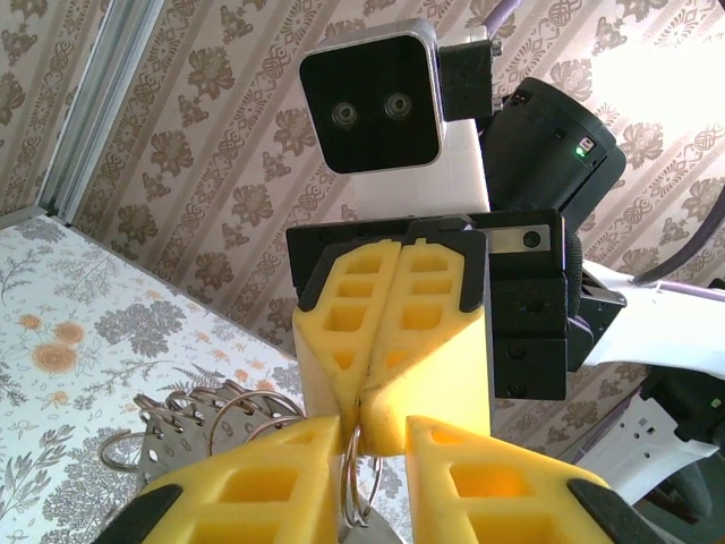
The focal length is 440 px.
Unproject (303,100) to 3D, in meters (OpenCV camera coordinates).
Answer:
(-0.090, -0.246, 0.628)

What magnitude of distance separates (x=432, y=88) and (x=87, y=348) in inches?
20.34

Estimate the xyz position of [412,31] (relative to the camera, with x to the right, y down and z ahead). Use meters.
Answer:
(0.014, -0.071, 0.129)

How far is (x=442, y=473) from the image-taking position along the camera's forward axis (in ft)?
0.219

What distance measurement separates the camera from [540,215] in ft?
0.509

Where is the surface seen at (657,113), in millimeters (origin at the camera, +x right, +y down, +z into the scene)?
(412, -224, 617)

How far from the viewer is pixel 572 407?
0.820 m

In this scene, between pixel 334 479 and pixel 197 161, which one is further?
pixel 197 161

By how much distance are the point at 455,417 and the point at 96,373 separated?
502mm

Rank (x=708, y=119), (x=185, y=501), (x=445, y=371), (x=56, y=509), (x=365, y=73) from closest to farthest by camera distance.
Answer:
(x=185, y=501) → (x=445, y=371) → (x=365, y=73) → (x=56, y=509) → (x=708, y=119)

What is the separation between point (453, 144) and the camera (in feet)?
0.497

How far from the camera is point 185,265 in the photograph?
73.8cm

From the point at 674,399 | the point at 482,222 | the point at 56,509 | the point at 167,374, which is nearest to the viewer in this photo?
the point at 482,222

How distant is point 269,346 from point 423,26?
0.623 m

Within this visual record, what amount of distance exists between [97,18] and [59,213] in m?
0.303

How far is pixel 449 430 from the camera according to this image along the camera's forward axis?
0.080 metres

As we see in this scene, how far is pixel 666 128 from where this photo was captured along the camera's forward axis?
62.4 cm

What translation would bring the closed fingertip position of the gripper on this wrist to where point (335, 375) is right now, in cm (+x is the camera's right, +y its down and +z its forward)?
(-0.8, -1.2, 0.2)

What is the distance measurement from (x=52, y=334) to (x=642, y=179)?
2.650ft

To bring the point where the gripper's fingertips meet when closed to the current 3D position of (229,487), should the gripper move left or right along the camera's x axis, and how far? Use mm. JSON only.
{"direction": "left", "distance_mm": 22}

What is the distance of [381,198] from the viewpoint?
169 millimetres

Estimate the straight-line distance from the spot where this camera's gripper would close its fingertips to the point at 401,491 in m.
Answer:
0.590

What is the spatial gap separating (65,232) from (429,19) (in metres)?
0.588

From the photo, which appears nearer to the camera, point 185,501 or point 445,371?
point 185,501

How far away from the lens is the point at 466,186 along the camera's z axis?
16.0 centimetres

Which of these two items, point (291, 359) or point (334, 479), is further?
point (291, 359)

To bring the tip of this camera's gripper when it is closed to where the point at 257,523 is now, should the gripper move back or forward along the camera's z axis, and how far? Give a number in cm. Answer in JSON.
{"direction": "back", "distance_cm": 3.5}
